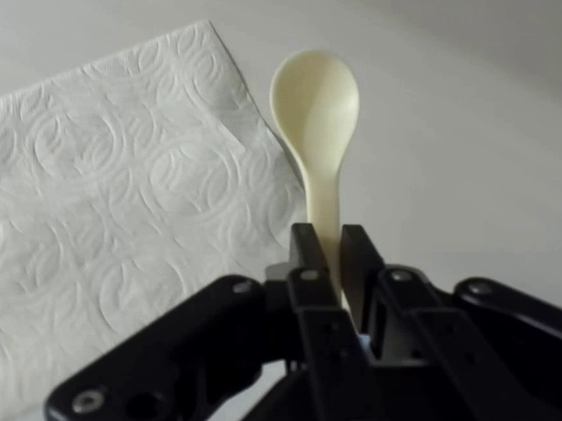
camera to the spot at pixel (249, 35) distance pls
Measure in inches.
12.3 in
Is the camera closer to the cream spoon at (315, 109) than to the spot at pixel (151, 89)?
yes
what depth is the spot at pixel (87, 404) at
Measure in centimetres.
8.0 cm
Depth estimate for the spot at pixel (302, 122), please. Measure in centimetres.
18.9 cm
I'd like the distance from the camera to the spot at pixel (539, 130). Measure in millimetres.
324 mm
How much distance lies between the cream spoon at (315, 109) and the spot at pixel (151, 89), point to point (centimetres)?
14.3 cm
